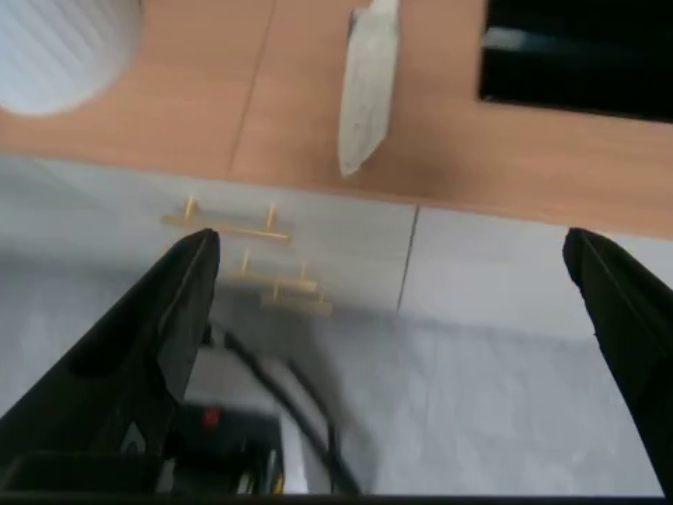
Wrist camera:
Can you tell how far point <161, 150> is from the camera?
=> I'd say 0.406 m.
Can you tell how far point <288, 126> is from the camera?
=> I'd say 0.404 m.
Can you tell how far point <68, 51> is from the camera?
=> I'd say 0.363 m.
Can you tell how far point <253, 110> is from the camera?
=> I'd say 0.411 m.
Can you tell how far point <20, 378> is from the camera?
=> I'd say 1.217 m.
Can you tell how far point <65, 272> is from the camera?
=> I'd say 1.261 m.
